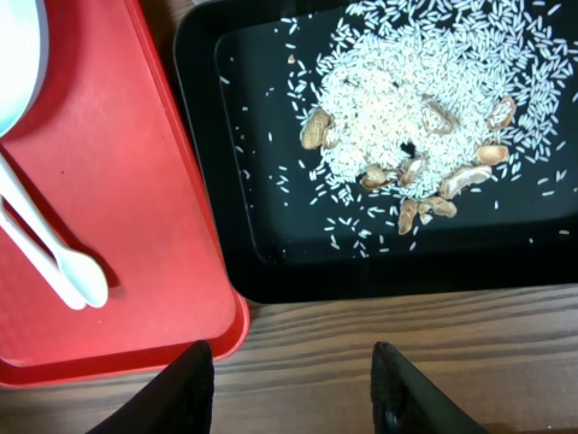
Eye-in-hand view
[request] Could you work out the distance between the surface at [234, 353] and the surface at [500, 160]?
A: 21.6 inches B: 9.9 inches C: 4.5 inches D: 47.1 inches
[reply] B
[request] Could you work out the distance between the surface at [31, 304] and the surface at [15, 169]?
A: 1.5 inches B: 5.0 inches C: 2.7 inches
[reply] B
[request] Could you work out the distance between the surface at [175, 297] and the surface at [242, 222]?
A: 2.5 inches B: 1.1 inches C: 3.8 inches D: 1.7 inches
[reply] C
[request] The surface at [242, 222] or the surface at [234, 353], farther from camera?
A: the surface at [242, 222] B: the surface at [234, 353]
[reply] B
